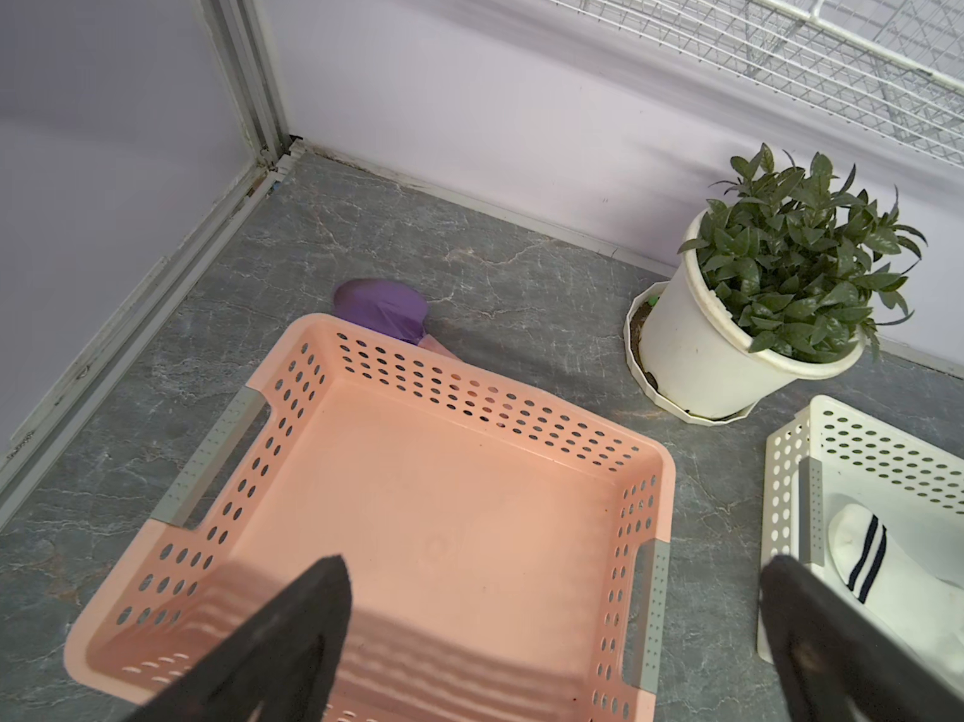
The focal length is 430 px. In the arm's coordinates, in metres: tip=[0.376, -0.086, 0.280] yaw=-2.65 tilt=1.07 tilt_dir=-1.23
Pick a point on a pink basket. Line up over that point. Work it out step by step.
Pink basket: pixel (488, 502)
Going straight down, the gripper lands at: (451, 623)
Gap right in the image ≈ 0.021 m
Gap up in the image ≈ 0.079 m
Image right, in the arm's axes = (cos(yaw), sin(yaw)) = (cos(-2.65), sin(-2.65)) = (-0.882, -0.472)
Image up, in the arm's axes = (-sin(yaw), cos(yaw)) = (0.472, -0.882)
Move = gap right × image right + gap up × image up = 0.021 × (-0.882, -0.472) + 0.079 × (0.472, -0.882) = (0.019, -0.080) m
Target = tip + move = (0.376, -0.086) + (0.019, -0.080) = (0.395, -0.166) m
Distance to move = √(0.019² + (-0.080)²) = 0.082 m
Already lined up (within 0.02 m)? 0.082 ≥ 0.02, so no
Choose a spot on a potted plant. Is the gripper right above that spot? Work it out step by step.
Potted plant: pixel (762, 313)
Going straight down, the gripper lands at: (451, 623)
Gap right in the image ≈ 0.198 m
Gap up in the image ≈ 0.182 m
Image right, in the arm's axes = (cos(yaw), sin(yaw)) = (cos(-2.65), sin(-2.65)) = (-0.882, -0.472)
Image up, in the arm's axes = (-sin(yaw), cos(yaw)) = (0.472, -0.882)
Move = gap right × image right + gap up × image up = 0.198 × (-0.882, -0.472) + 0.182 × (0.472, -0.882) = (-0.089, -0.254) m
Target = tip + move = (0.376, -0.086) + (-0.089, -0.254) = (0.287, -0.340) m
Distance to move = √((-0.089)² + (-0.254)²) = 0.269 m
Lined up (within 0.02 m)? 0.269 ≥ 0.02, so no
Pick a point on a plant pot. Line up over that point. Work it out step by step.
Plant pot: pixel (711, 379)
Going straight down, the gripper lands at: (451, 623)
Gap right in the image ≈ 0.203 m
Gap up in the image ≈ 0.171 m
Image right, in the arm's axes = (cos(yaw), sin(yaw)) = (cos(-2.65), sin(-2.65)) = (-0.882, -0.472)
Image up, in the arm's axes = (-sin(yaw), cos(yaw)) = (0.472, -0.882)
Move = gap right × image right + gap up × image up = 0.203 × (-0.882, -0.472) + 0.171 × (0.472, -0.882) = (-0.098, -0.247) m
Target = tip + move = (0.376, -0.086) + (-0.098, -0.247) = (0.278, -0.333) m
Distance to move = √((-0.098)² + (-0.247)²) = 0.266 m
Already lined up (within 0.02 m)? 0.266 ≥ 0.02, so no
